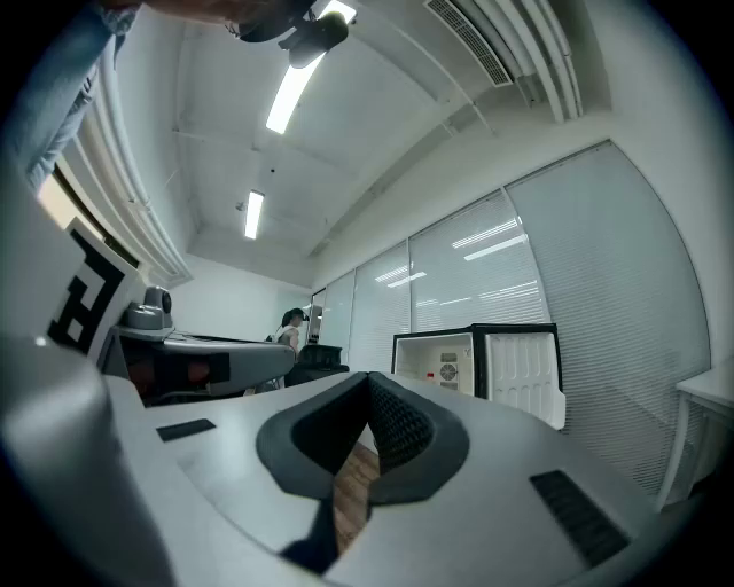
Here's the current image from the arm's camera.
Measured from the camera, the closer of the spot at pixel (249, 307) and the spot at pixel (391, 255) is the spot at pixel (391, 255).
The range from the camera to the spot at pixel (231, 278) is 3.27 m.
The estimated depth of the spot at pixel (313, 185) from the camera is 2.46 m.
The spot at pixel (313, 185) and the spot at pixel (356, 195) sit about 0.70 m from each other.
In this image, the depth of the spot at pixel (356, 195) is roughly 2.59 m.
The depth at the spot at pixel (281, 164) is 2.07 m.
Measured from the camera, the spot at pixel (286, 179) is 2.32 m away.
Straight-line distance, the spot at pixel (249, 307) to the spot at pixel (281, 164): 2.96 m.
